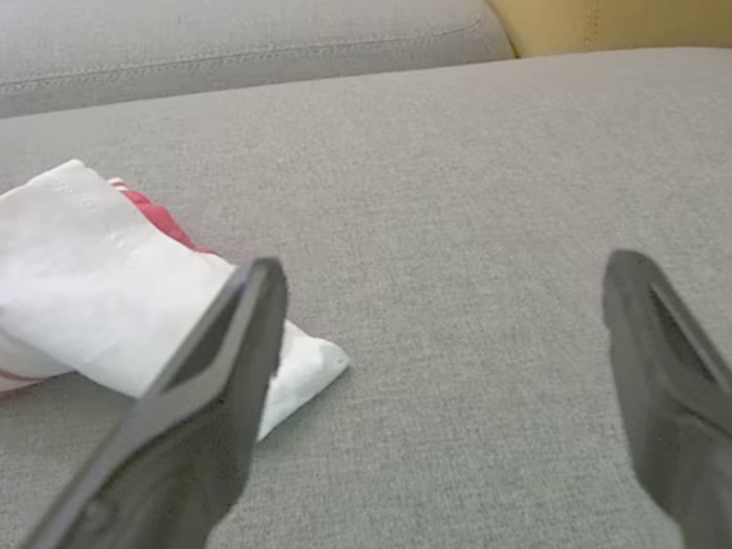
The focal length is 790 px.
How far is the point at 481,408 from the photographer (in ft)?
0.80

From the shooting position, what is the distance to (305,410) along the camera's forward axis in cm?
25.0

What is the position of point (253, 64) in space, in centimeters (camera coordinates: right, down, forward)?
(-9.7, -18.2, 68.3)

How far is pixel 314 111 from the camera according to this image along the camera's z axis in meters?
0.44

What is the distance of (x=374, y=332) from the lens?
27.4 cm

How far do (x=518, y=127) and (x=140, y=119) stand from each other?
0.21 m

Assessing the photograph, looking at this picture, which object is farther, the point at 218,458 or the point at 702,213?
the point at 702,213

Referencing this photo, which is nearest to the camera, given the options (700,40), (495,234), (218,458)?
(218,458)

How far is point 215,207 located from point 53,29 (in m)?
0.46

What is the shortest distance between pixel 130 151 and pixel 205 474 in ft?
1.14

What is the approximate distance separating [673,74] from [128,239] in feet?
1.15

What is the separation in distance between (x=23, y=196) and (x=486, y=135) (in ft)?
0.71

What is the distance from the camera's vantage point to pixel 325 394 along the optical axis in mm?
254

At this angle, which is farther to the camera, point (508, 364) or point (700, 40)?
point (700, 40)

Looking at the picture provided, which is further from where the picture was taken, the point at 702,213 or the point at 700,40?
the point at 700,40

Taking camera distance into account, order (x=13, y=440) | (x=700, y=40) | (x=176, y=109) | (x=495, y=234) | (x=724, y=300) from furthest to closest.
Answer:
1. (x=700, y=40)
2. (x=176, y=109)
3. (x=495, y=234)
4. (x=724, y=300)
5. (x=13, y=440)

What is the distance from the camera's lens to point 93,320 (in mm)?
239

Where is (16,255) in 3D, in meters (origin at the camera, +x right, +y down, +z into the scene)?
(-0.111, -0.007, 0.262)

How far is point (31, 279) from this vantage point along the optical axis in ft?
0.83

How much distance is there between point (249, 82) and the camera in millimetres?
689

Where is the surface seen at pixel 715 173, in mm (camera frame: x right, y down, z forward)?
(160, -46, 347)

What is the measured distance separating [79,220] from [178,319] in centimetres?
6.0

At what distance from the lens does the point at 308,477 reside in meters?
0.23
